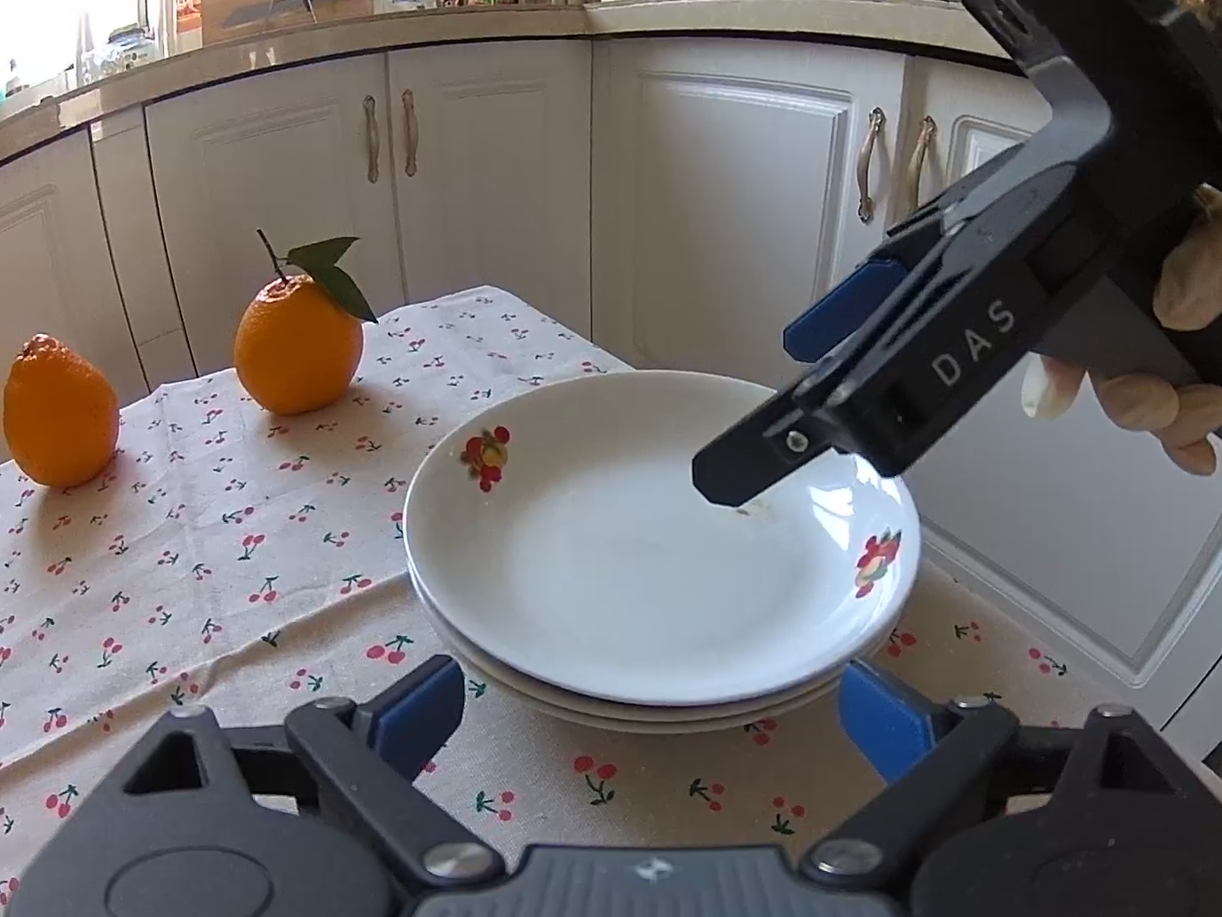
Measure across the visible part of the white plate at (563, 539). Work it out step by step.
Actual size ≈ 17.0 cm
Opposite edges: (405, 538), (918, 538)
Size in the image = 918 − 405 = 513 px
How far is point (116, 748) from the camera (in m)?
0.171
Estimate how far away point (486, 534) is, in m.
0.244
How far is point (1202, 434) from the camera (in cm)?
14.6
